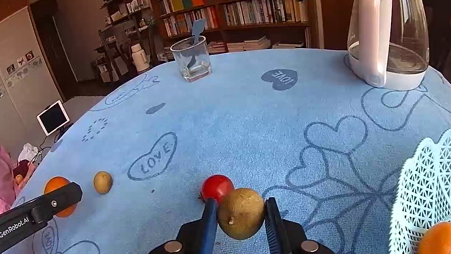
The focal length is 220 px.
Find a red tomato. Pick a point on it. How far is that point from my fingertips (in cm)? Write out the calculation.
Where the fingertips would meet: pixel (240, 210), depth: about 12.9 cm
Red tomato: pixel (217, 188), depth: about 18.8 cm
Ahead = object depth - fingertip depth = 18.8 - 12.9 = 5.9 cm
Right of the fingertips: about -2.0 cm
Down from the fingertips: about -0.3 cm
Straight-line distance = sqrt(ahead^2 + right^2 + down^2) = sqrt(5.9^2 + (-2.0)^2 + (-0.3)^2) = 6.2 cm
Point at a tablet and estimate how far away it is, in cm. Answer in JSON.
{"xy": [53, 118], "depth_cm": 113.2}
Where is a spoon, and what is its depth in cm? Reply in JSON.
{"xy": [192, 62], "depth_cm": 40.9}
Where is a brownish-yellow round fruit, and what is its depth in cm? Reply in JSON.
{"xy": [241, 213], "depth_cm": 11.2}
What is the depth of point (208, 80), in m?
0.40
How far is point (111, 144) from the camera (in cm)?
30.9
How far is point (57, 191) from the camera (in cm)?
14.0
